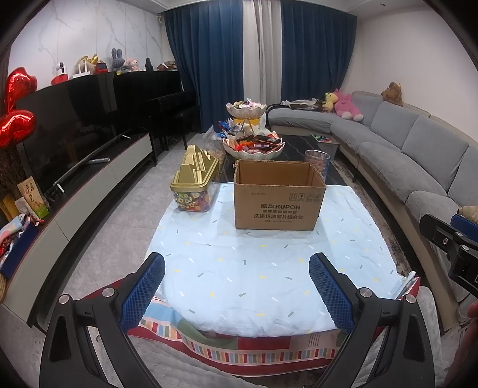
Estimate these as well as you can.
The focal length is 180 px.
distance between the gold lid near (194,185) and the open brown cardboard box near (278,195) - 25.3 cm.
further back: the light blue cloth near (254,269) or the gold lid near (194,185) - The gold lid.
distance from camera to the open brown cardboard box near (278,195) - 44.5 cm.
